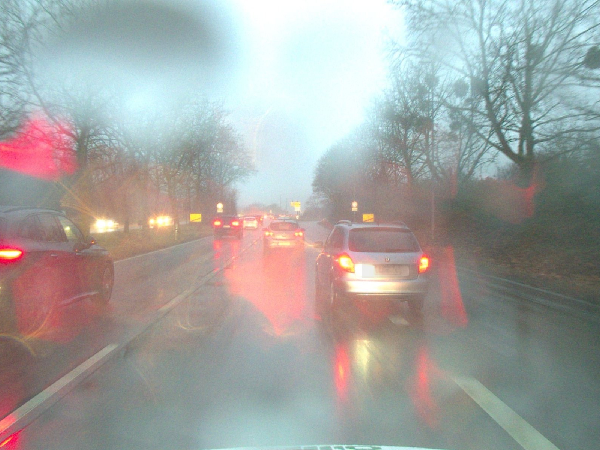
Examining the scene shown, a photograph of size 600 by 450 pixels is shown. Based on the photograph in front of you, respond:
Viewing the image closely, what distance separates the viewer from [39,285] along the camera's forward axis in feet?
24.2

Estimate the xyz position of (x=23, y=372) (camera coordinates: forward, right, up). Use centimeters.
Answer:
(592, -269, -137)

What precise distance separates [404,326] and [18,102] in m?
18.9

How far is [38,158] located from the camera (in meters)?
30.7

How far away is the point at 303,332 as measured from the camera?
917 centimetres

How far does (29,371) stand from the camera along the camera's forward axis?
590 centimetres

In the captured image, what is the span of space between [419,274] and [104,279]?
17.3ft

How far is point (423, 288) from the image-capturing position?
940cm

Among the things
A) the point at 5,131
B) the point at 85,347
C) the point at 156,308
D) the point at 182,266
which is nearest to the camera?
the point at 85,347

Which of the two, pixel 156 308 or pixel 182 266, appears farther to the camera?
pixel 182 266

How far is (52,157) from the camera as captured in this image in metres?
30.6

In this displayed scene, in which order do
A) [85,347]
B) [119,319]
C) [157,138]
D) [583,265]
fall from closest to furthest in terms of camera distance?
1. [85,347]
2. [119,319]
3. [583,265]
4. [157,138]

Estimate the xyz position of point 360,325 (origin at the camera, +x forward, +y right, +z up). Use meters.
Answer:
(9.17, 0.92, -1.46)

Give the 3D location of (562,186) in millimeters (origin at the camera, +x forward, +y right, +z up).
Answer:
(18253, 7937, 1092)

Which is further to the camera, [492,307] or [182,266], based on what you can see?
[182,266]

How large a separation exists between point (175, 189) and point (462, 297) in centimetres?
4291

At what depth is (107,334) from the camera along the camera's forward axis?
7.91m

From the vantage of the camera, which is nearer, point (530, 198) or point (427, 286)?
point (427, 286)

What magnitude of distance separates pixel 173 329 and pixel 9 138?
22.3 m

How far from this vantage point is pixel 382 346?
9218mm

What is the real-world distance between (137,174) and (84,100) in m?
10.8

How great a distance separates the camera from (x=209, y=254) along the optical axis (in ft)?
166

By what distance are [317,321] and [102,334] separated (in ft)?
10.2
